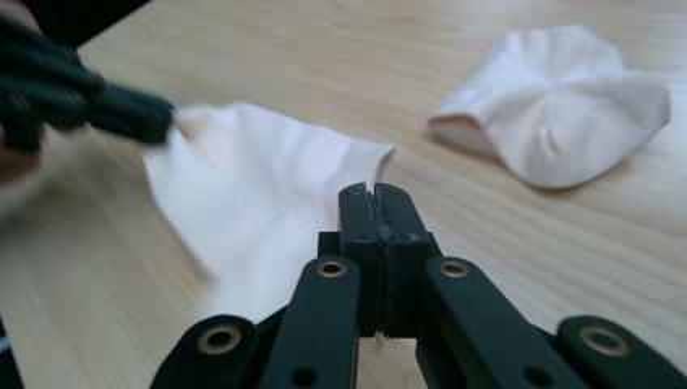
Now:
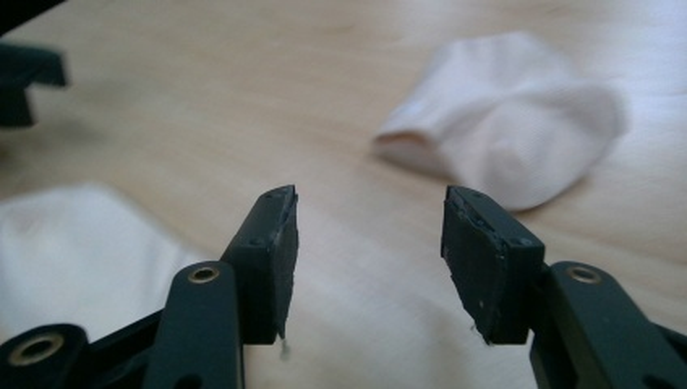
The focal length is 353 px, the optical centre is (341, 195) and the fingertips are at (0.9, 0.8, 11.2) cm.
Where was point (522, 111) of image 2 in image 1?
[569, 99]
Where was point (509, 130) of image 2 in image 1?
[554, 116]
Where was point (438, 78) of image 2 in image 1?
[492, 67]
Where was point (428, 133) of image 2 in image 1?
[477, 117]
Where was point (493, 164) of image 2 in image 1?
[537, 147]
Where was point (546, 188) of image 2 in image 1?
[584, 170]
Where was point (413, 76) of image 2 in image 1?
[471, 65]
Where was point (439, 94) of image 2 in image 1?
[492, 82]
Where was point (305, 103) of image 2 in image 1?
[369, 87]
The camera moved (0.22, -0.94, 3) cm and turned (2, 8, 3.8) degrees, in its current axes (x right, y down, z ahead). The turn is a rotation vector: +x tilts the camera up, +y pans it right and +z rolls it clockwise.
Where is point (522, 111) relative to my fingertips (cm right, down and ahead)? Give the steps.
In image 1: (569, 99)
Lens distortion: small
With the camera's turn undone = (569, 99) rotated by (-2, -8, -3.8) degrees = (497, 106)
Shift in x = 497 - 522 = -25 px
Pixels from centre = 497 - 341 = 156 px
Depth = (focal length · move right - pixels from centre · move ahead) / shift = (353 · 0.22 - 156 · 3) / (-25) = (77.66 - 468) / (-25) = -390.34 / (-25) = 15.6 cm
Right of the camera = (x - centre x) · depth / focal length = (522 - 341) · 15.6 / 353 = 8.0 cm
Down from the camera = (y - centre y) · depth / focal length = (111 - 195) · 15.6 / 353 = -3.7 cm
From the fingertips = (right, down, depth) - fingertips = (8.0, -3.7, 15.6) - (0.9, 0.8, 11.2) = (7.1, -4.5, 4.4) cm
Would the fingertips close on that exact spot? no
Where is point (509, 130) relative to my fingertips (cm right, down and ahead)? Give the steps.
In image 1: (554, 116)
Lens distortion: small
With the camera's turn undone = (554, 116) rotated by (-2, -8, -3.8) degrees = (486, 122)
Shift in x = 486 - 509 = -23 px
Pixels from centre = 486 - 341 = 145 px
Depth = (focal length · move right - pixels from centre · move ahead) / shift = (353 · 0.22 - 145 · 3) / (-23) = (77.66 - 435) / (-23) = -357.34 / (-23) = 15.5 cm
Right of the camera = (x - centre x) · depth / focal length = (509 - 341) · 15.5 / 353 = 7.4 cm
Down from the camera = (y - centre y) · depth / focal length = (130 - 195) · 15.5 / 353 = -2.9 cm
From the fingertips = (right, down, depth) - fingertips = (7.4, -2.9, 15.5) - (0.9, 0.8, 11.2) = (6.5, -3.7, 4.3) cm
Would the fingertips close on that exact spot? no
